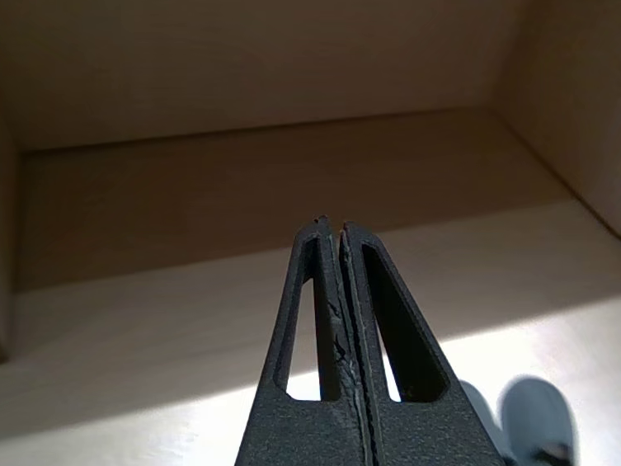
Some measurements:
Question: From the camera's point of view, is the surface at (28, 355) or the surface at (25, 49) farther away?
Answer: surface at (25, 49)

Question: how far the surface at (28, 355) from the surface at (25, 49)
[cm] Digits only.
Answer: 58.6

Question: What's the depth of the surface at (433, 82) in this frame, in cm? Digits only.
Answer: 133.4

Question: Is the surface at (613, 162) less than 80 centimetres from the camera? Return a boolean.
Answer: false

Question: Which is closer to where the photo was taken from, the surface at (298, 84) or the surface at (14, 152)?
Answer: surface at (14, 152)

Question: Compute the depth of the surface at (4, 138) in camera coordinates. [cm] Digits only.
Answer: 94.6

